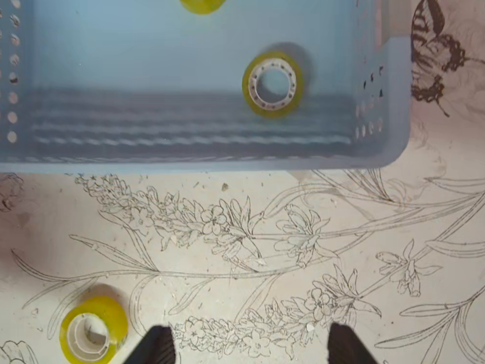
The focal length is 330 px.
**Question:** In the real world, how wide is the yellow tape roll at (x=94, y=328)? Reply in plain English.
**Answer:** The yellow tape roll at (x=94, y=328): about 4.8 cm.

